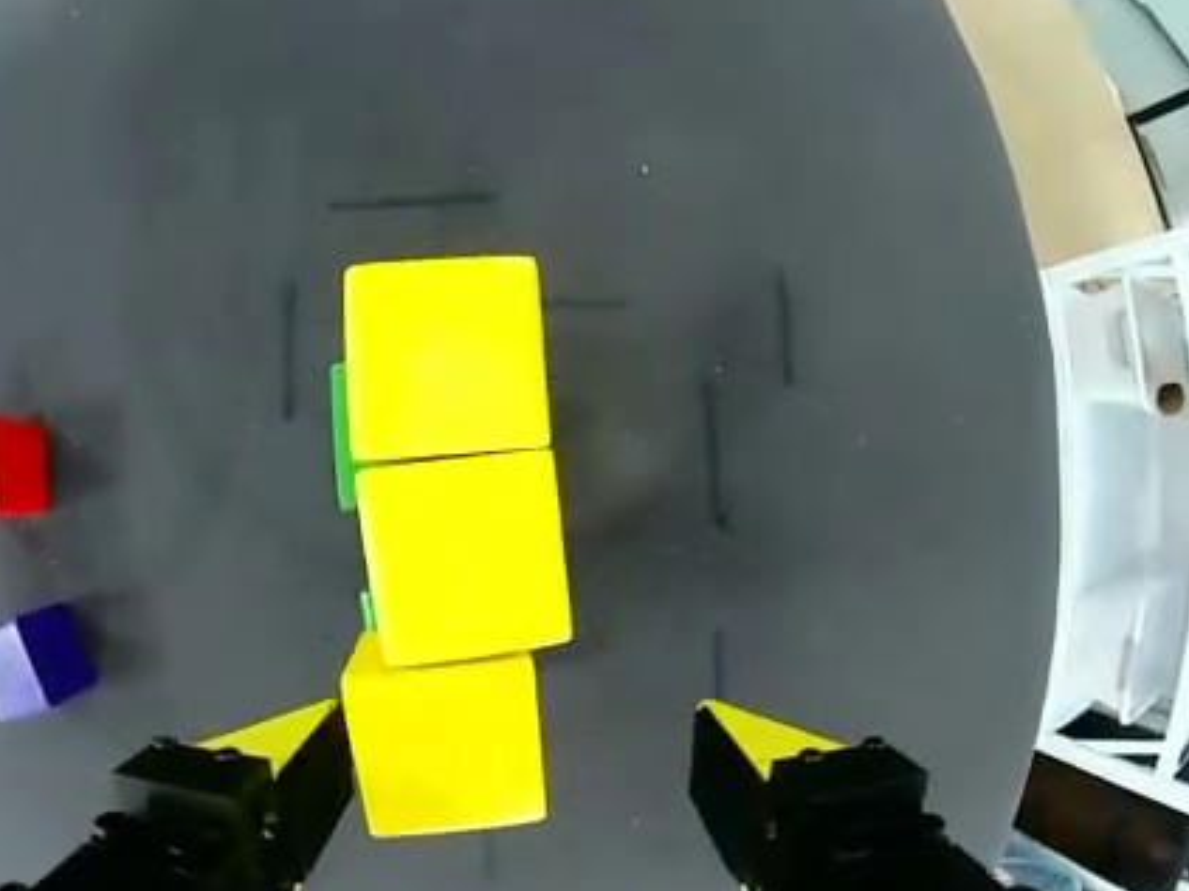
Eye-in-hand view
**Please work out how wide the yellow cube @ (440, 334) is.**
Looks like 28 mm.

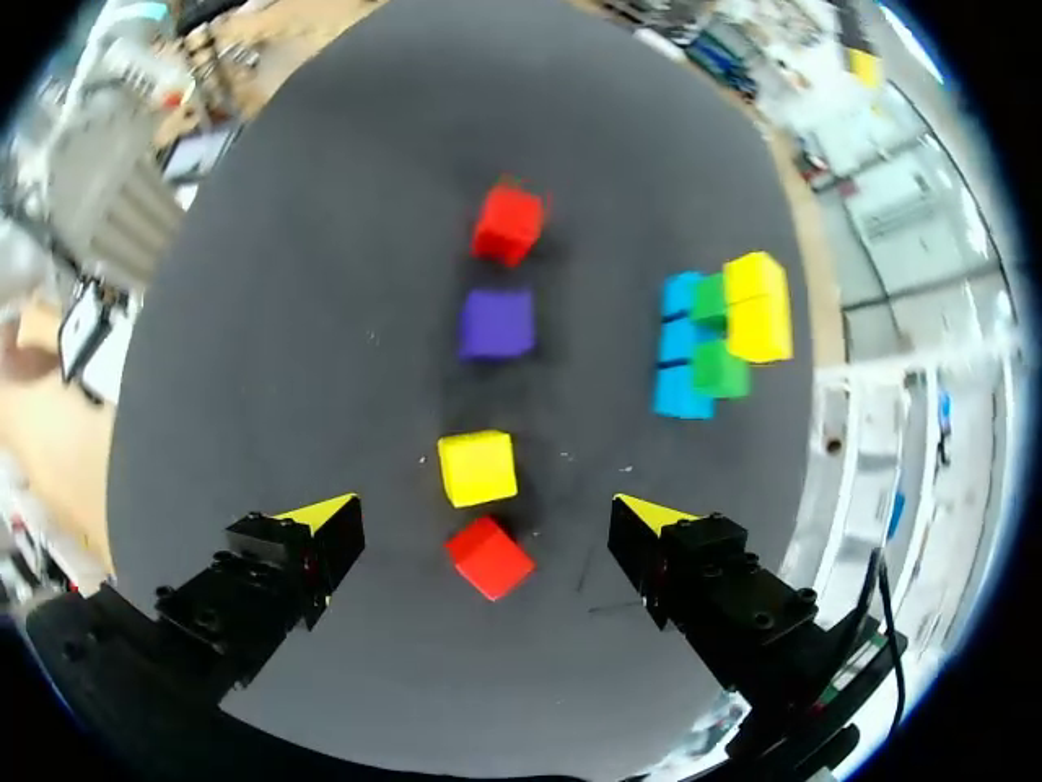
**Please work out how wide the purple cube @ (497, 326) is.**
Looks like 34 mm.

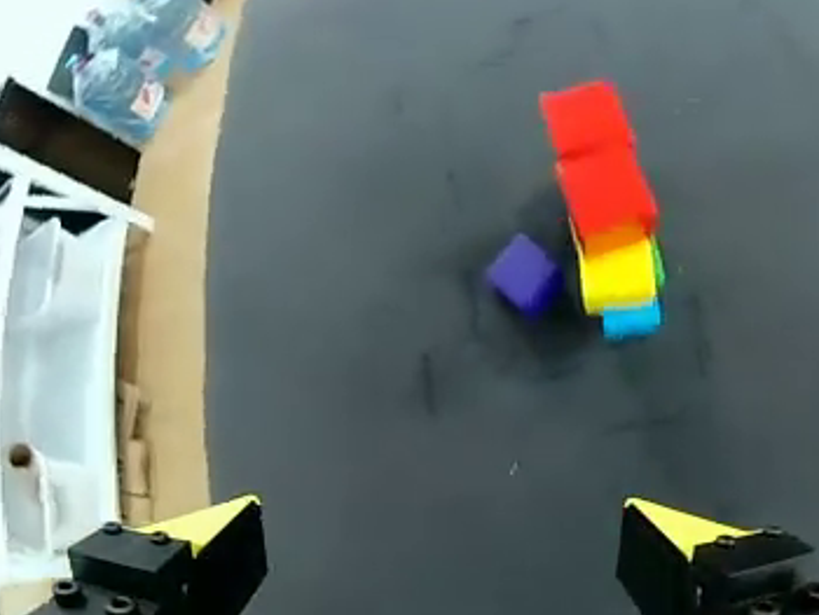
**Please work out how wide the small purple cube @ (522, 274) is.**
Looks like 37 mm.

